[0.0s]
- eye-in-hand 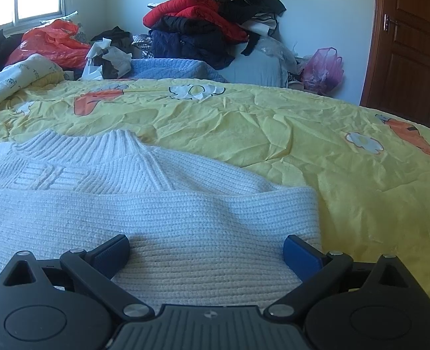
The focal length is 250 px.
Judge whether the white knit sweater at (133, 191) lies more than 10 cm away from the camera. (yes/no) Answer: Yes.
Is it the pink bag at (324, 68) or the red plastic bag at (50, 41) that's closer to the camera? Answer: The red plastic bag.
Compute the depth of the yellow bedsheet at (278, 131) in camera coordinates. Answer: 29.1 cm.
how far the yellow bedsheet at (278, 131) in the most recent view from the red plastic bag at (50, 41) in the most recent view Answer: 87.2 cm.
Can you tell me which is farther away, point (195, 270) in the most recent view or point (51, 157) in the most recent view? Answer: Point (51, 157) in the most recent view.
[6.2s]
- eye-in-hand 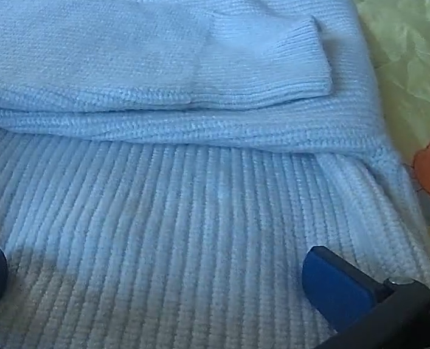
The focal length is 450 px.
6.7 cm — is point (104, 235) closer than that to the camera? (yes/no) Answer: No.
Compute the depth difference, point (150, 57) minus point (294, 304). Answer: 8.0 cm.
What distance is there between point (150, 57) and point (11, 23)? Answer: 9.4 cm.
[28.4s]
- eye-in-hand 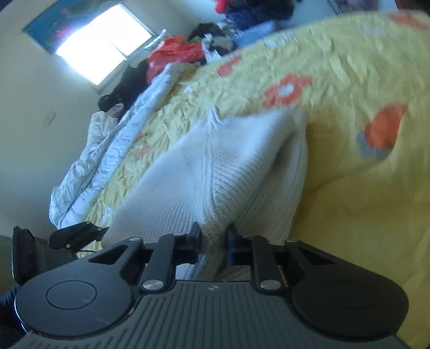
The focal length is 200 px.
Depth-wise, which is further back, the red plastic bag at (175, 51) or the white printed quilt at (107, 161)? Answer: The red plastic bag.
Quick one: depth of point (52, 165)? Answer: 163.7 cm.
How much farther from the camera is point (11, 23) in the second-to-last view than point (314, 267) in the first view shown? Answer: 14.1 cm.
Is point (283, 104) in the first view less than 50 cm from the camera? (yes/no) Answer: Yes.
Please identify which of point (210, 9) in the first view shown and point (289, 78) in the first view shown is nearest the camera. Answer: Point (210, 9) in the first view shown.
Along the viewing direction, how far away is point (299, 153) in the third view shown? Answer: 16.1 cm.
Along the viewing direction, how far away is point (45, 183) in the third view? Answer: 160.7 cm.
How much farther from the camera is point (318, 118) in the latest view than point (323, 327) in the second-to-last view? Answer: 9.8 cm.
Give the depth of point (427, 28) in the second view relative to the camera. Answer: 32.1 cm.
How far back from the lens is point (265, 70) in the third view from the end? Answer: 145.0 cm.
